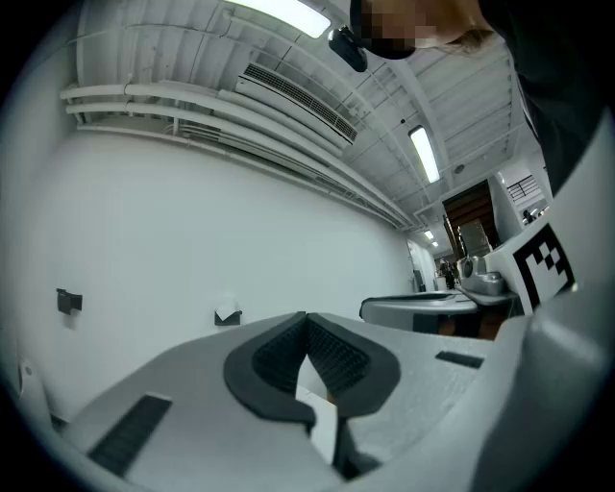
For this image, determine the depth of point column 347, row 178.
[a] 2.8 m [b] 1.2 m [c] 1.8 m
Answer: [c] 1.8 m
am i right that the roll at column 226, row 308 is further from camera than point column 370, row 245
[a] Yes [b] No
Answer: [b] No
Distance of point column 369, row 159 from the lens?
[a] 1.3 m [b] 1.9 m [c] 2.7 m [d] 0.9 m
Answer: [b] 1.9 m
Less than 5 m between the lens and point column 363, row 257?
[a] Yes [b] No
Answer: [a] Yes
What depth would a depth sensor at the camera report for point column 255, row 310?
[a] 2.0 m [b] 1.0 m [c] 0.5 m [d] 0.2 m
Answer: [b] 1.0 m
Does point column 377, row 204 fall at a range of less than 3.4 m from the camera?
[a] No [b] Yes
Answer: [b] Yes
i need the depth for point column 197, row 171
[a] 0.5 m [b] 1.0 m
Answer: [b] 1.0 m
